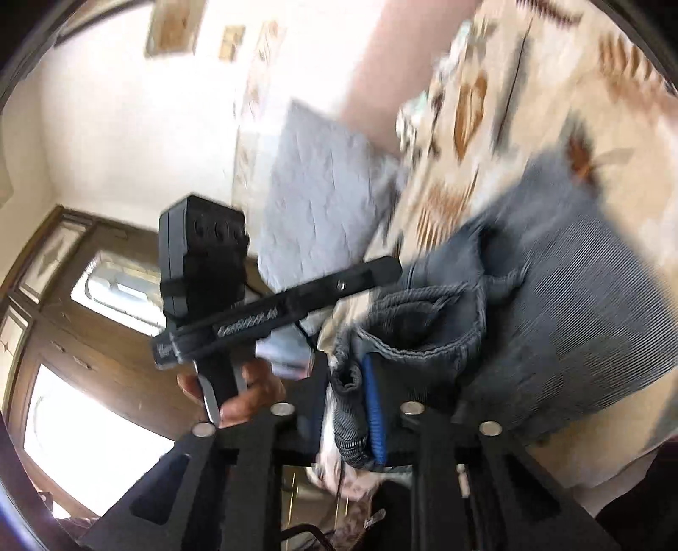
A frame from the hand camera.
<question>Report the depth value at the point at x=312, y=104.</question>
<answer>Around 30.8 inches.</answer>
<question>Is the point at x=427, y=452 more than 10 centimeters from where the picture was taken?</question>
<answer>No.</answer>
